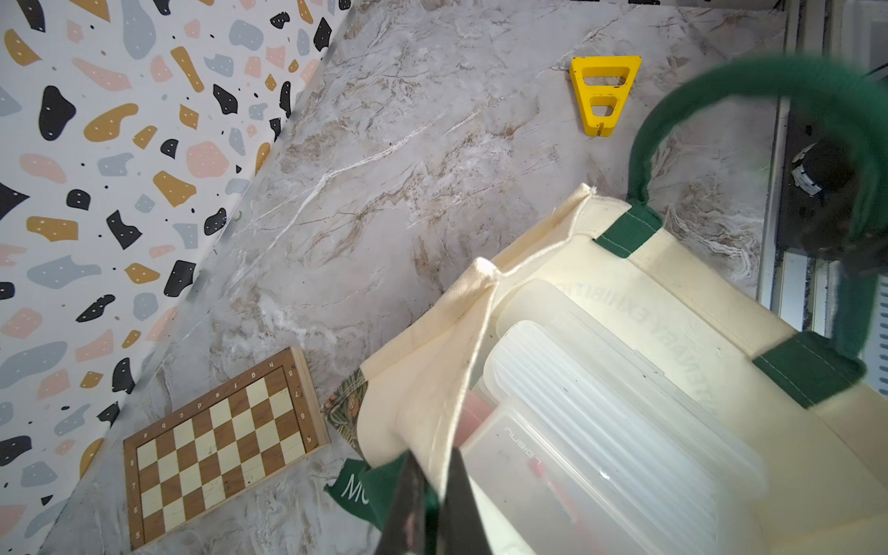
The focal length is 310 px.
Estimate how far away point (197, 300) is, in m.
0.468
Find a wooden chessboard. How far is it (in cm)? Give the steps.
Position in the image: (221, 447)
Edges: (126, 497), (312, 392)
Size in pixels = sqrt((312 - 126)^2 + (497 - 392)^2) = 214 px
Real size ≈ 23.8 cm
Distance from the camera = focal length * real size / size in pixels = 310 * 23.8 / 214 = 34.5 cm
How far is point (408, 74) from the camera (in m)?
0.546
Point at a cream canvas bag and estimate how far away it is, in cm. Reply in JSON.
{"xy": [649, 268], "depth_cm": 24.8}
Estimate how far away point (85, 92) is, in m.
0.344
